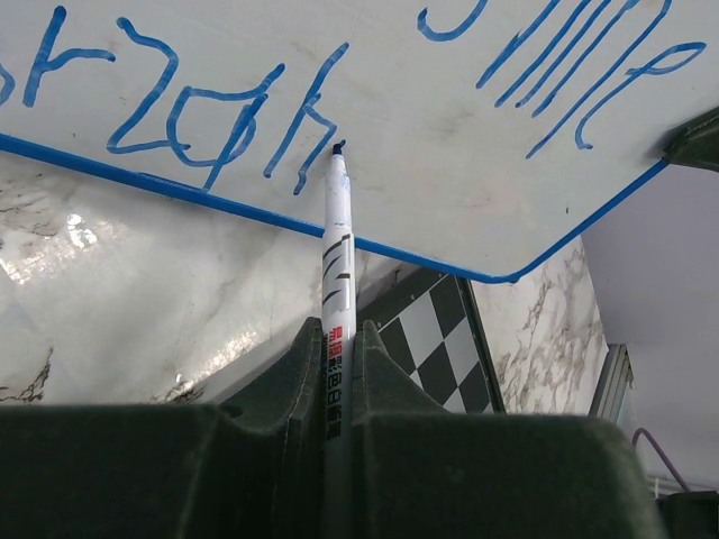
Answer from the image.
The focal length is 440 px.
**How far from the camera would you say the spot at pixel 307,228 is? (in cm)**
17.2 centimetres or so.

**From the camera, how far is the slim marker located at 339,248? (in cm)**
The camera is 13.3 centimetres from the slim marker located at 339,248.

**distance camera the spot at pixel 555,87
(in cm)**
Roughly 14.5 centimetres.

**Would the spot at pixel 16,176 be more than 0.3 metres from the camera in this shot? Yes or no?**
No.

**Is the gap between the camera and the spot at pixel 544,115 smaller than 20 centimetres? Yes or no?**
Yes.

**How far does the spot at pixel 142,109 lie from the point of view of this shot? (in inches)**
Estimated at 4.7 inches.

